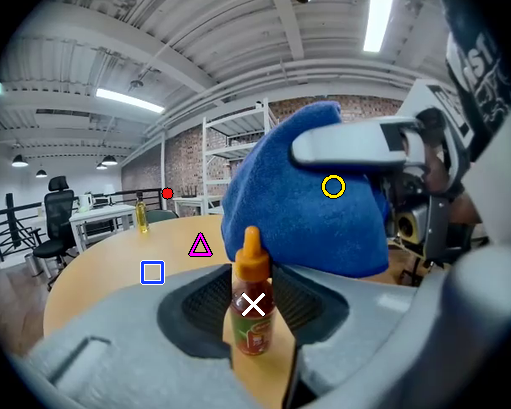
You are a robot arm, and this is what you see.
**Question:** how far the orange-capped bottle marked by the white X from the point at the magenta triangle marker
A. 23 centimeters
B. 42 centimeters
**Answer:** B

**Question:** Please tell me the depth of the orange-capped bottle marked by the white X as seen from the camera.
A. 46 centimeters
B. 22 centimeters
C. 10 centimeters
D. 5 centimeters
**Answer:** C

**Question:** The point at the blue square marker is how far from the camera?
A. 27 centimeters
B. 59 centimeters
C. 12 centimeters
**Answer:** A

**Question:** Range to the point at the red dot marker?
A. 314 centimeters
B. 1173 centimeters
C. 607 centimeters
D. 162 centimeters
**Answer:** A

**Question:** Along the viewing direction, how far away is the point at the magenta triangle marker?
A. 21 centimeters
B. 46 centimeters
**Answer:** B

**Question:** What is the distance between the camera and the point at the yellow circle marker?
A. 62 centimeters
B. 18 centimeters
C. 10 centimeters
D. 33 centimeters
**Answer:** C

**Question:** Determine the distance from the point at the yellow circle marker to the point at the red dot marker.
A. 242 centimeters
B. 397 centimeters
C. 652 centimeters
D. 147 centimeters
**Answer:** B

